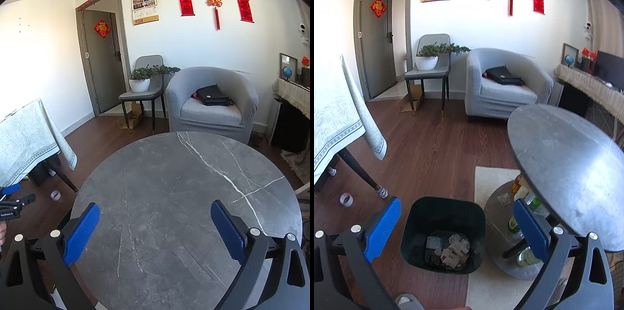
farther from camera: the tape roll seen at <346, 200> than the grey armchair seen at <505, 93>? Format: JSON Answer: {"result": false}
Depth estimate for the round table seen at <576, 171>, please. (in cm) Format: JSON Answer: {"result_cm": 21.4}
Using depth, how far is the surface at <431, 42> from the round table seen at <576, 171> in cm? Format: JSON Answer: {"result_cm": 163.9}
nearer the camera? the surface at <413, 157> or the dark trash bin seen at <442, 234>
Format: JSON Answer: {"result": "dark trash bin seen at <442, 234>"}
distance camera the surface at <452, 63>
(in cm) Format: JSON Answer: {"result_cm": 138.7}
How far does the camera sit from the surface at <431, 42> in cm? Format: JSON Answer: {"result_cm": 116.3}
